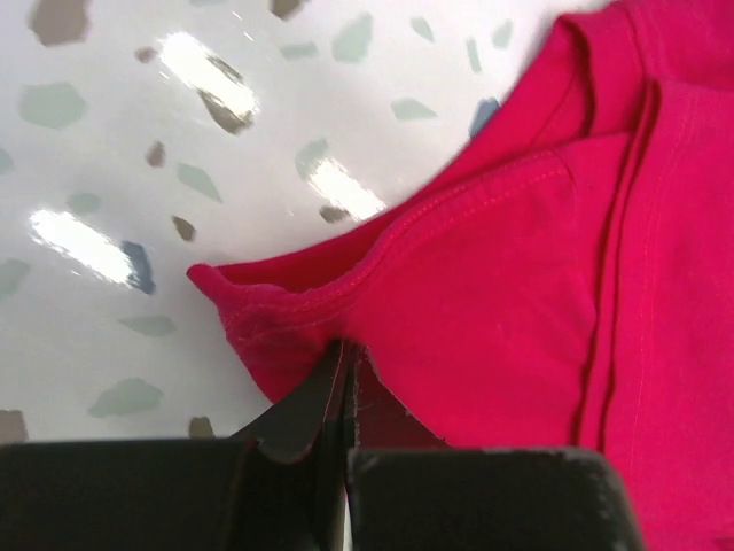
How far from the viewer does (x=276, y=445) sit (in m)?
0.070

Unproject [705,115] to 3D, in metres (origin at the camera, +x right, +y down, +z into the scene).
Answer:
(0.128, -0.063, 0.171)

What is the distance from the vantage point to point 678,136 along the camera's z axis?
6.70 inches

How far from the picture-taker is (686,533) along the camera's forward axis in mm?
223

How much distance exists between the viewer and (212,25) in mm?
123

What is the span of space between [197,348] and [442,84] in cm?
11.5

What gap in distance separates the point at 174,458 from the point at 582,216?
171 millimetres

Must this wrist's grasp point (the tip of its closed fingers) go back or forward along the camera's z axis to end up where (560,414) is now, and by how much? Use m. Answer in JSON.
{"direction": "forward", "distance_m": 0.039}

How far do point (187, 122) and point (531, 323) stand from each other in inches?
5.43

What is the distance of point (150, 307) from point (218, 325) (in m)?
0.020

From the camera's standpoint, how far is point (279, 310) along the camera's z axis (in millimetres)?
138

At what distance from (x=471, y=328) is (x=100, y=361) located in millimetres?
122

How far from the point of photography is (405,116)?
0.143 metres

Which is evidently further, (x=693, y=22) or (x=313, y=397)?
(x=693, y=22)

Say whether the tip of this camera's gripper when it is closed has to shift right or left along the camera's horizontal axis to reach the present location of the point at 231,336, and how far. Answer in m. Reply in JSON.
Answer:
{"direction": "left", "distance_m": 0.036}

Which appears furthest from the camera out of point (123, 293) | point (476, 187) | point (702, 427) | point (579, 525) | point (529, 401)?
point (702, 427)

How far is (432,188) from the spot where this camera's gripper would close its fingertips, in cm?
6.2

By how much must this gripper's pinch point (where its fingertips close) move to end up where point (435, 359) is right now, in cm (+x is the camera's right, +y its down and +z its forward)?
(3.0, 0.5, 1.6)

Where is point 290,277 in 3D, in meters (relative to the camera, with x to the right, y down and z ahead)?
(-0.026, -0.001, 0.141)

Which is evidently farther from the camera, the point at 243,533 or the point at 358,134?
the point at 358,134

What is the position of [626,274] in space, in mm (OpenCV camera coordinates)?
(102, -2, 180)

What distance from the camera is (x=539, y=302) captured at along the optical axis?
172 mm

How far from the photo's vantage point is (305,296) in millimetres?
142

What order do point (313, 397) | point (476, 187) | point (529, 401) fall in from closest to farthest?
point (313, 397), point (476, 187), point (529, 401)

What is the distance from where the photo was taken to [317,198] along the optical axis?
5.52 inches

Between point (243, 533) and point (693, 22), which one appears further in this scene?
point (693, 22)

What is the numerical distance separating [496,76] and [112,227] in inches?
5.08
